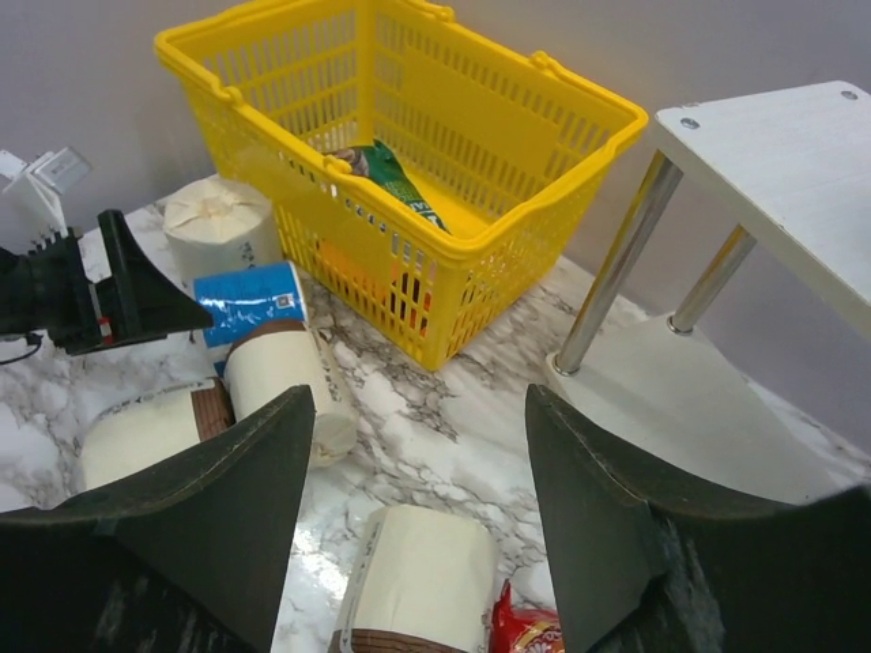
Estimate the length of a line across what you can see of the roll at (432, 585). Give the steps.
Physical size ≈ 10.7 cm
Opposite edges: (352, 577), (493, 592)
Size in the image = √((493 − 352)² + (592 − 577)²) = 142 px
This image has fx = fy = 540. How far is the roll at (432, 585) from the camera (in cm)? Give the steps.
Depth = focal length × physical size ÷ size in the image = 540 × 10.7 ÷ 142 = 40.7 cm
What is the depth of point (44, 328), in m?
0.40
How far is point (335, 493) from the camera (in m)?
0.52
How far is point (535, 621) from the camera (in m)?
0.42
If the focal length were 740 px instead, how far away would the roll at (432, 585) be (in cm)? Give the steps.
Depth = focal length × physical size ÷ size in the image = 740 × 10.7 ÷ 142 = 55.8 cm
